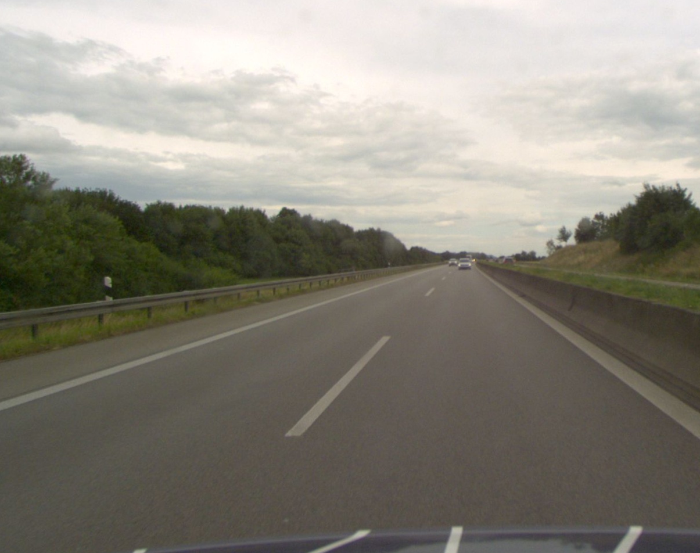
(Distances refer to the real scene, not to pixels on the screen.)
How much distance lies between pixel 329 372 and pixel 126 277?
137 feet

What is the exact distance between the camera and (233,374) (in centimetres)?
866

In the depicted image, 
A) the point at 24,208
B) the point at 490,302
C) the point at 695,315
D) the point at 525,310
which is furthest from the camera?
the point at 24,208

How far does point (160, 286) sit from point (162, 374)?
3996 centimetres

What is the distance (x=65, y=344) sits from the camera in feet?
40.3

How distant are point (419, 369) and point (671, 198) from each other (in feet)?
201

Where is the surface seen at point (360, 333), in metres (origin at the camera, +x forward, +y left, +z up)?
(12.39, -0.41, -1.31)

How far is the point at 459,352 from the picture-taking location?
9.20 metres

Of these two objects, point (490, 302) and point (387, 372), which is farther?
point (490, 302)

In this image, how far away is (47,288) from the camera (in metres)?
39.8

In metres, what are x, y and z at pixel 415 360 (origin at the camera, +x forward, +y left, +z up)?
(8.72, -1.17, -1.39)

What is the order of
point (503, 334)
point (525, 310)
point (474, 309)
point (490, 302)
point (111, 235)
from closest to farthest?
point (503, 334) < point (525, 310) < point (474, 309) < point (490, 302) < point (111, 235)

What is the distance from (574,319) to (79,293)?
38749 mm

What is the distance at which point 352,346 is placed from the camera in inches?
417

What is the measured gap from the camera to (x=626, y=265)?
5754 centimetres

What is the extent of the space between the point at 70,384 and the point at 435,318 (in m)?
8.56

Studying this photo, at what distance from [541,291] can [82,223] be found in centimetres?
4245

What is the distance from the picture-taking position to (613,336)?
820 cm

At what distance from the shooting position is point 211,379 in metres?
8.32

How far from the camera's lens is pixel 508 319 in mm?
13084

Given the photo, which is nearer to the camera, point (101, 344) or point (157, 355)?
point (157, 355)

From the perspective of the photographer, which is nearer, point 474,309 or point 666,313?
point 666,313

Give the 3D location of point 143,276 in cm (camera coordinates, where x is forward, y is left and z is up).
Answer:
(4723, 1569, -2)
